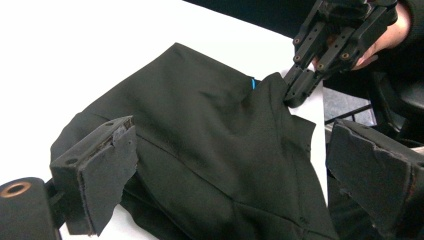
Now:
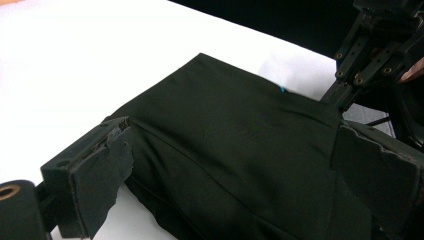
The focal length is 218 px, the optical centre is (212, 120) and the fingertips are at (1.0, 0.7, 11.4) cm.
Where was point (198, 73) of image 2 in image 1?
[175, 64]
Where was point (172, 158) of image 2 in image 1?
[147, 152]
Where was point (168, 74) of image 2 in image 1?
[145, 64]
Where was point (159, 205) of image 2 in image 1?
[136, 204]
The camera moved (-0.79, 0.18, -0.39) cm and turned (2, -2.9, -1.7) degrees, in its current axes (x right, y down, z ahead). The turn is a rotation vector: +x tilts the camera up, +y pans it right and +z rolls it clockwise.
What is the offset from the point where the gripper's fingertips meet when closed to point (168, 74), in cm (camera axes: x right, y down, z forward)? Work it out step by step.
Same point in image 1: (145, 64)
Lens distortion: small
With the camera's turn undone = (145, 64) rotated by (-2, 2.9, 1.7) degrees = (159, 71)
Shift in x = 159 - 168 = -9 px, too small to triangulate
Estimated depth ~ 27.1 cm
Right of the camera = (x - centre x) * depth / focal length = (168 - 212) * 27.1 / 218 = -5.5 cm
Down from the camera = (y - centre y) * depth / focal length = (74 - 120) * 27.1 / 218 = -5.7 cm
Offset = (right, down, depth) - fingertips = (-5.5, -5.7, 27.1) - (1.0, 0.7, 11.4) = (-6.5, -6.4, 15.7) cm
Between the fingers? no
